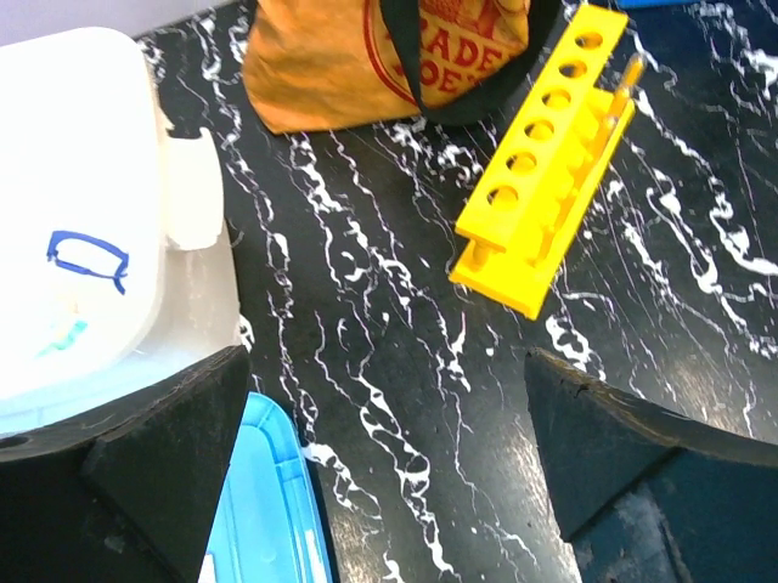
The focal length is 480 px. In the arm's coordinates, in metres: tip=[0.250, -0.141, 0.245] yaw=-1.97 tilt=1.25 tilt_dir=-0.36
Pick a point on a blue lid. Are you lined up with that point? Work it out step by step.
Blue lid: at (265, 539)
Where the gripper would land, going straight down: (417, 434)
Gap right in the image ≈ -0.110 m
Gap up in the image ≈ -0.076 m
Image right, in the arm's axes = (cos(yaw), sin(yaw)) = (cos(-1.97), sin(-1.97)) = (-0.389, -0.921)
Image up, in the arm's axes = (-sin(yaw), cos(yaw)) = (0.921, -0.389)
Move = gap right × image right + gap up × image up = -0.110 × (-0.389, -0.921) + (-0.076) × (0.921, -0.389) = (-0.027, 0.131) m
New position = tip + move = (0.250, -0.141) + (-0.027, 0.131) = (0.223, -0.010) m
Length of the move = √((-0.027)² + 0.131²) = 0.134 m
Lined up (within 0.02 m)? 0.134 ≥ 0.02, so no
